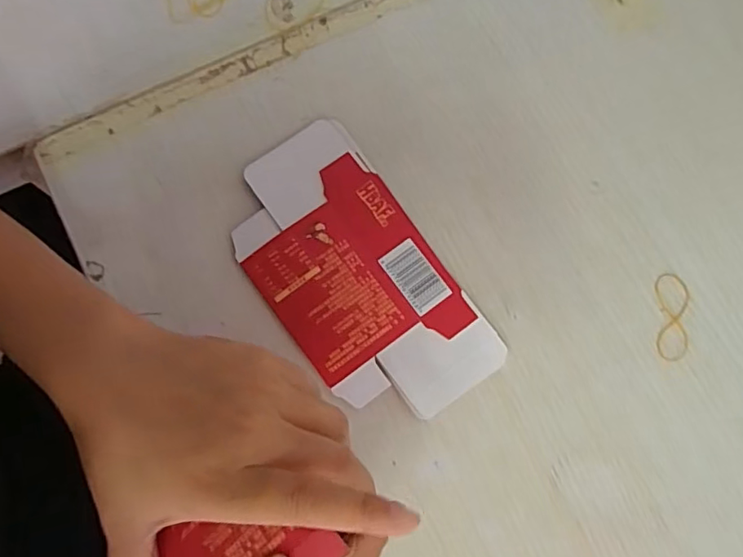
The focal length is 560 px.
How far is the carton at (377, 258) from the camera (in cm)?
35.6
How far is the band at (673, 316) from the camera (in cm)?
36.2
